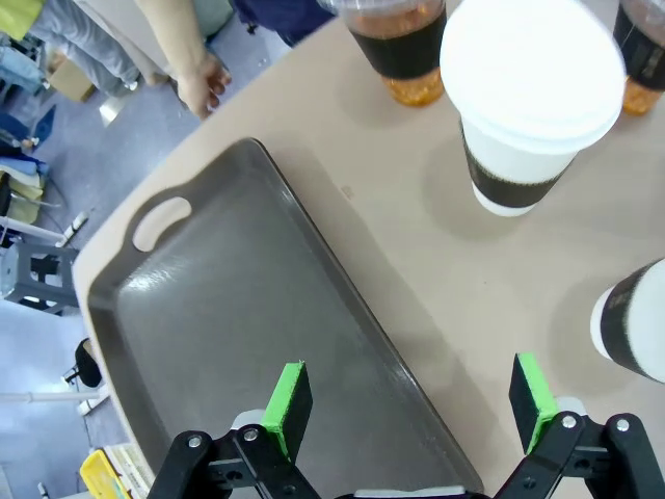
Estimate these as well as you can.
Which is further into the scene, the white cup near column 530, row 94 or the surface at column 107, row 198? surface at column 107, row 198
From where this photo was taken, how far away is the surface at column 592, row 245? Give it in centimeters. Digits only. 24.9
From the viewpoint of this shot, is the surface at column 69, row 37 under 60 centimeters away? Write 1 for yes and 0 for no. 0
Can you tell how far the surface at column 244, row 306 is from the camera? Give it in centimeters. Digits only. 33.8
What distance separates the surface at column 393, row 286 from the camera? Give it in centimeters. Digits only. 29.9
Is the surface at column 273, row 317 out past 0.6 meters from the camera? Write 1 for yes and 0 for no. 0
